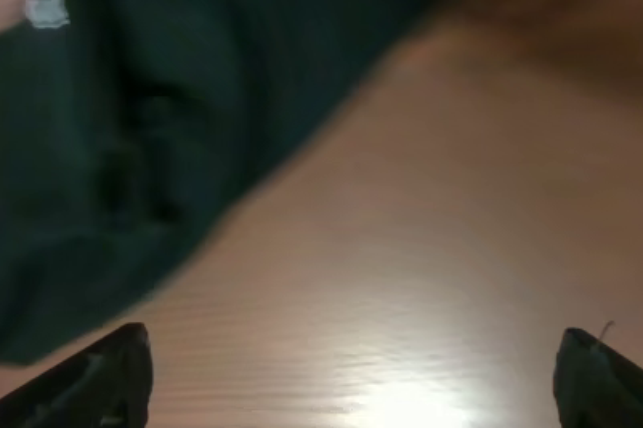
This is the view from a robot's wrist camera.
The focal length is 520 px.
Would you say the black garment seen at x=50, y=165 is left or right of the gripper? Left.
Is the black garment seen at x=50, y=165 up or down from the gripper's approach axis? Down.
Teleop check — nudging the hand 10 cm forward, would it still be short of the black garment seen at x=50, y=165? Yes.
